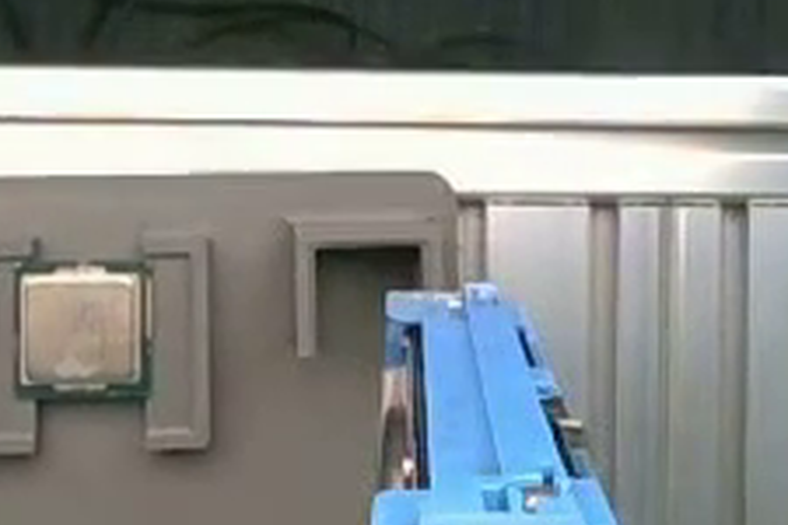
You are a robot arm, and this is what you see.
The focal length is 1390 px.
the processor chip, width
35 mm.
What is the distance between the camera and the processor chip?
377 mm.
